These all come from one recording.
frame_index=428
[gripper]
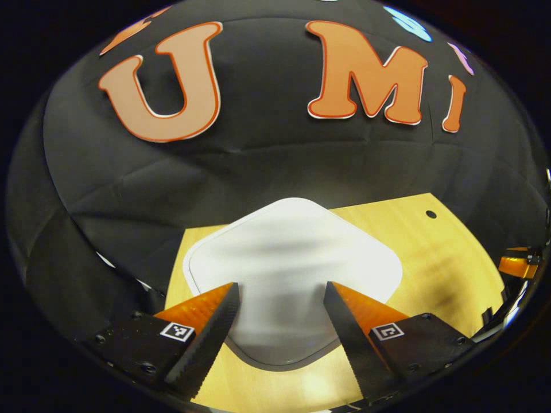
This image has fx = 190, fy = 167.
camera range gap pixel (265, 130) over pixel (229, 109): 0.058m
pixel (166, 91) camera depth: 0.262m
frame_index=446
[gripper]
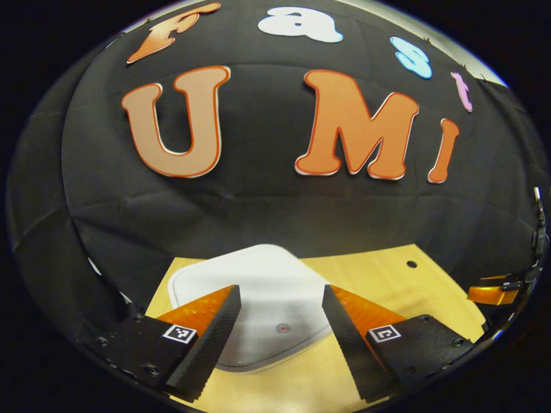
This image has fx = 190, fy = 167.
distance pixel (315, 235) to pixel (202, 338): 0.568m
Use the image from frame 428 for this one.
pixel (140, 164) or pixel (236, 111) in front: pixel (236, 111)
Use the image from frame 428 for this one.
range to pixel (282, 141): 0.416m
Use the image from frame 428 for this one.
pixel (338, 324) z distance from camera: 0.094m
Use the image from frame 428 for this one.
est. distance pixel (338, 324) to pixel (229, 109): 0.422m
